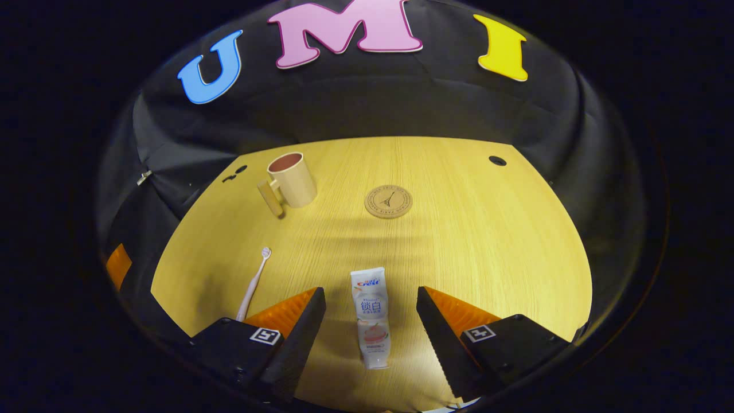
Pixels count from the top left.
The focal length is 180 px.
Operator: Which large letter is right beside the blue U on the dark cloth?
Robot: A pink letter M is next to the blue U.
Operator: Would the round brown coaster at pixel [388, 201] make it through a 6cm-wide passage?
Robot: No
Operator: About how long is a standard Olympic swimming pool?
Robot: An Olympic swimming pool is 50 metres long.
Operator: Please report the distance between the lens and the yellow wooden tabletop at pixel [487, 241]. I need it in cm. Use a full sentence.
Robot: Relative to the camera, the yellow wooden tabletop at pixel [487, 241] sits at a depth of 26.3cm.
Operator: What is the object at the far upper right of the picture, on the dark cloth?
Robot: It is a yellow letter I.
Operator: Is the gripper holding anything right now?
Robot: No, its jaws are open and nothing is gripped between them.
